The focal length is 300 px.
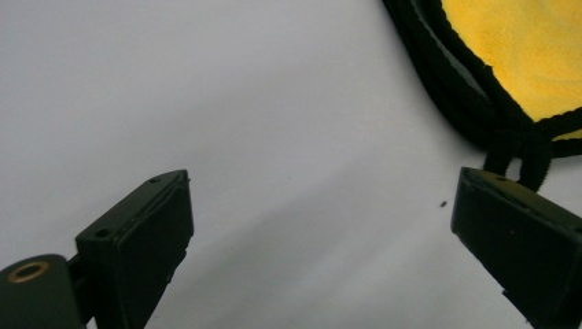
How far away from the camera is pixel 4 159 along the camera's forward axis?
14.3cm

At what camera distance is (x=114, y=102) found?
16.5 cm

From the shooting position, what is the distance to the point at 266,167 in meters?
0.153

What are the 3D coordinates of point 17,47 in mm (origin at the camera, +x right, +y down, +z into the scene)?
(-165, -71, 179)

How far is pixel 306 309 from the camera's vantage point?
123mm

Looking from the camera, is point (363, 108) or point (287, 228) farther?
point (363, 108)

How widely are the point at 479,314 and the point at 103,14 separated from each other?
275mm

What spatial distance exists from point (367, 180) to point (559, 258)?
0.096m

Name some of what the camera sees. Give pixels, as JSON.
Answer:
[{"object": "cord", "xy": [515, 137]}]

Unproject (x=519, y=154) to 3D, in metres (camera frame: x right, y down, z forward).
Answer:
(0.122, -0.006, 0.159)

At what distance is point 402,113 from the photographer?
178mm

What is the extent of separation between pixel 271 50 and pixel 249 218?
115mm

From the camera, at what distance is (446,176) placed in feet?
0.524

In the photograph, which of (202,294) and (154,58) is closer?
(202,294)

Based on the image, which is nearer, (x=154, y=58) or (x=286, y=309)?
(x=286, y=309)

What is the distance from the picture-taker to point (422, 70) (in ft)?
0.629

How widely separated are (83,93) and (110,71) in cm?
2.0

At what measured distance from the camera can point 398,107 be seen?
0.591 ft
